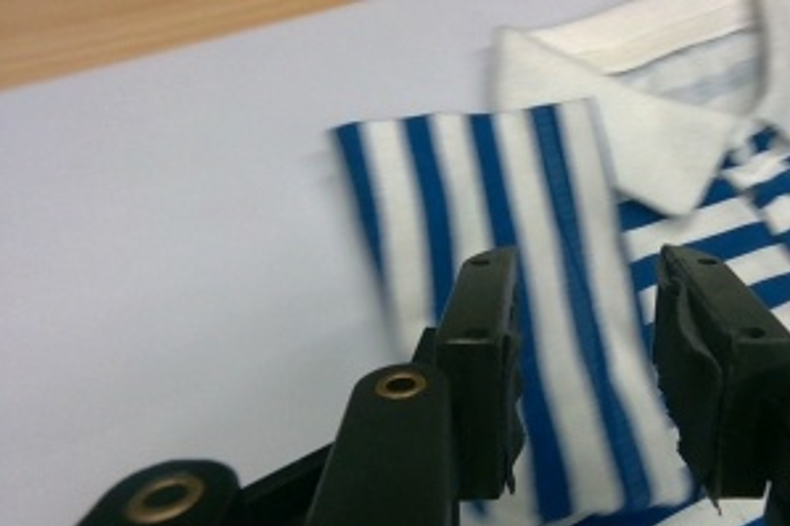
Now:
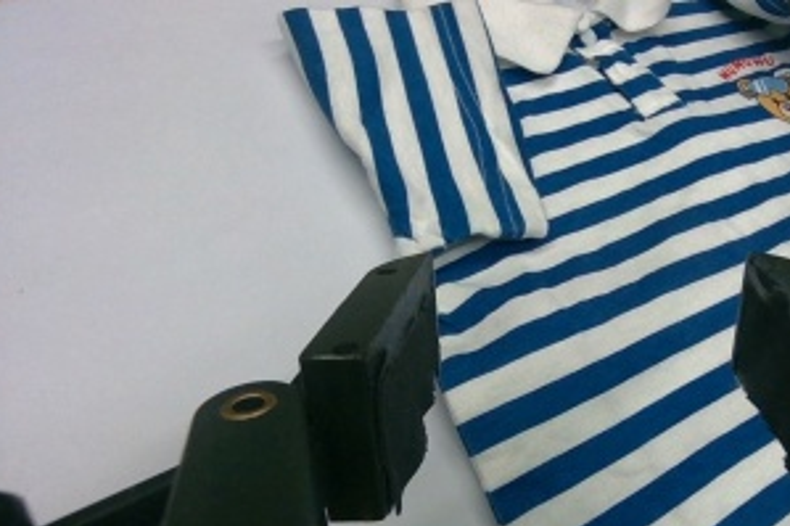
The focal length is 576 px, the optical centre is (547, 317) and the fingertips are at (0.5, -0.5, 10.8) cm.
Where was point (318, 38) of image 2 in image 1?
[377, 155]
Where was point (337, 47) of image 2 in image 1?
[400, 165]
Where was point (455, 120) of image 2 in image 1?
[552, 289]
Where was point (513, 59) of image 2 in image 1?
[638, 191]
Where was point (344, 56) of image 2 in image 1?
[409, 178]
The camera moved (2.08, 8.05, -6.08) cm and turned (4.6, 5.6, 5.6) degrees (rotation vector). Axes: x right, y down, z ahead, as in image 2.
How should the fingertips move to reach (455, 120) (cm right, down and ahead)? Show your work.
Match in image 1: (552, 289)
Lens distortion: small
Corrected for the turn = (552, 289) rotated by (-4.6, -5.6, -5.6) degrees = (495, 338)
Parallax in y = 338 - 120 = 218 px
Pixels from centre = 338 - 317 = 21 px
Depth = (focal length × move down - pixels from centre × move ahead) / parallax = (576 × 8.05 - 21 × (-6.08)) / 218 = (4636.8 - (-127.68)) / 218 = 4764.48 / 218 = 21.9 cm
Right of the camera = (x - centre x) × depth / focal length = (455 - 547) × 21.9 / 576 = -3.5 cm
Down from the camera = (y - centre y) × depth / focal length = (120 - 317) × 21.9 / 576 = -7.5 cm
Offset = (right, down, depth) - fingertips = (-3.5, -7.5, 21.9) - (0.5, -0.5, 10.8) = (-4.0, -7.0, 11.1) cm
Between the fingers? no
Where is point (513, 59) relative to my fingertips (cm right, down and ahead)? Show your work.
Match in image 1: (638, 191)
Lens distortion: small
Corrected for the turn = (638, 191) rotated by (-4.6, -5.6, -5.6) degrees = (570, 234)
Parallax in y = 234 - 59 = 175 px
Pixels from centre = 234 - 317 = -83 px
Depth = (focal length × move down - pixels from centre × move ahead) / parallax = (576 × 8.05 - (-83) × (-6.08)) / 175 = (4636.8 - 504.64) / 175 = 4132.16 / 175 = 23.6 cm
Right of the camera = (x - centre x) × depth / focal length = (513 - 547) × 23.6 / 576 = -1.4 cm
Down from the camera = (y - centre y) × depth / focal length = (59 - 317) × 23.6 / 576 = -10.6 cm
Offset = (right, down, depth) - fingertips = (-1.4, -10.6, 23.6) - (0.5, -0.5, 10.8) = (-1.9, -10.1, 12.8) cm
Between the fingers? no
